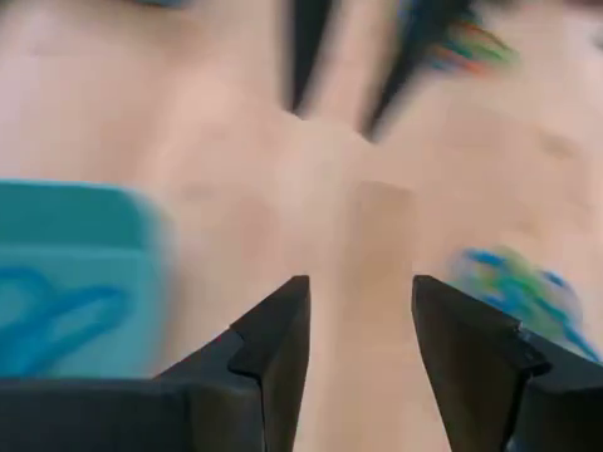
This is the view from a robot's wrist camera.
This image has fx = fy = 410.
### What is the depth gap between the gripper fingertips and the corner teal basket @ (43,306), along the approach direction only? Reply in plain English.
Around 10.0 cm forward.

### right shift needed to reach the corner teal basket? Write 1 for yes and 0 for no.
0

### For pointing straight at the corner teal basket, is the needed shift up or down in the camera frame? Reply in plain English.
Go down.

